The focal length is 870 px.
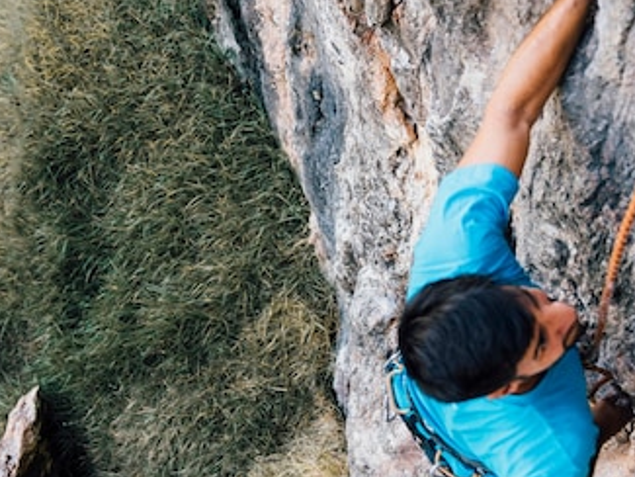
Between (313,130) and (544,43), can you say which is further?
(313,130)

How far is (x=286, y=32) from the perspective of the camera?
13.1 ft

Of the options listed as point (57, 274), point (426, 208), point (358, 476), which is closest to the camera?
point (426, 208)

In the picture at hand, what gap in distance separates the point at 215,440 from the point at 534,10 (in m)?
3.16

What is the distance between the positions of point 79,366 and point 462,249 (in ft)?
11.0

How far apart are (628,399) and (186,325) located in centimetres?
303

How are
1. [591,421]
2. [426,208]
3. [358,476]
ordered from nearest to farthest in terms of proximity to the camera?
1. [591,421]
2. [426,208]
3. [358,476]

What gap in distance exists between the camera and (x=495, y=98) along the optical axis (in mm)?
1970

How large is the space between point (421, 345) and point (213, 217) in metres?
3.20

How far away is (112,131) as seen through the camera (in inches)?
197

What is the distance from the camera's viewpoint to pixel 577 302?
2331 mm

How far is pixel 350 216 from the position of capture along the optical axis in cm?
382

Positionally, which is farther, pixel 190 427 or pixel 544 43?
pixel 190 427

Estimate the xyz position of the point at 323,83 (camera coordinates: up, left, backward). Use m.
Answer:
(0.68, -0.03, -3.84)

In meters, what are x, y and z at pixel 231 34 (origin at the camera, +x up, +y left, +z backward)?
(1.13, 0.48, -4.87)

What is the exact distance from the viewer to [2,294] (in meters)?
4.92

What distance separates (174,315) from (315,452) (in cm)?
105

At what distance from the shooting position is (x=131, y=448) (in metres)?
4.66

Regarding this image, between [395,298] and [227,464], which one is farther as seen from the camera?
[227,464]

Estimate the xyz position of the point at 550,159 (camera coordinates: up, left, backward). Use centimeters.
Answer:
(20, -58, -219)

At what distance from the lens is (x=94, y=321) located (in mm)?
4819

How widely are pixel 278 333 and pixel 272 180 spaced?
0.88 m

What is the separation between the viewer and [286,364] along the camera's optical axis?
4.65 m
